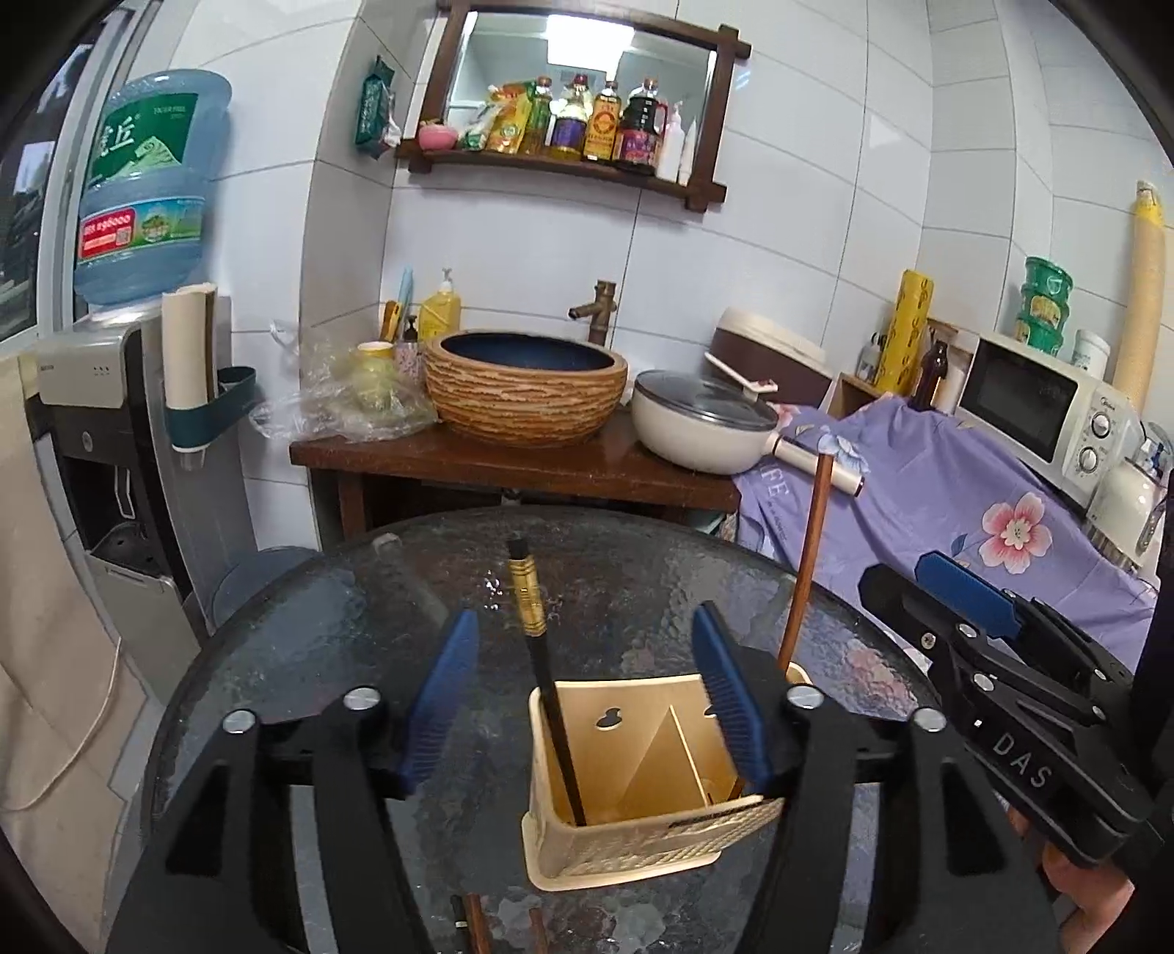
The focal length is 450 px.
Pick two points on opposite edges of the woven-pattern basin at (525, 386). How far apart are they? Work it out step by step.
Real size ≈ 34.6 cm
Opposite edges: (425, 379), (619, 400)
Size in the image = √((619 − 425)² + (400 − 379)²) = 195 px
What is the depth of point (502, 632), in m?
0.41
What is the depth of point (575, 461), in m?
0.76
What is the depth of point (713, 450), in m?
0.74
